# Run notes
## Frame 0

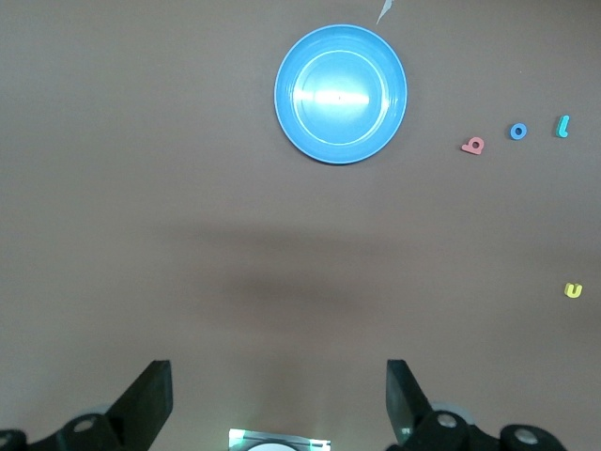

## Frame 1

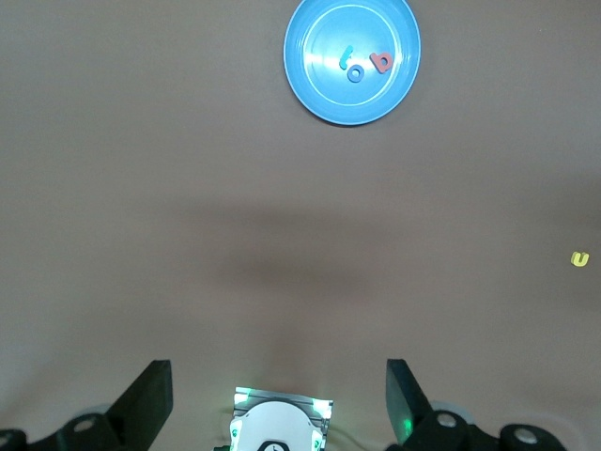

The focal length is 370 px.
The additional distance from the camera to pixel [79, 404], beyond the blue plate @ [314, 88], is 18 cm.
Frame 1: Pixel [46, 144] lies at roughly 59 cm from the camera.
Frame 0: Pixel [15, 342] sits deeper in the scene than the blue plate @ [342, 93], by 9 cm.
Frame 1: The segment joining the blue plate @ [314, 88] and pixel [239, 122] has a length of 13 cm.
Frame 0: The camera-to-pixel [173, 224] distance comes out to 60 cm.
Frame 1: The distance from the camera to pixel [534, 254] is 63 cm.
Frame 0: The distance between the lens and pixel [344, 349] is 65 cm.
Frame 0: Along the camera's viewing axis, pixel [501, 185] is 59 cm out.
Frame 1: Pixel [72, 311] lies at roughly 67 cm from the camera.
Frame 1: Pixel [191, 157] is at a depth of 59 cm.
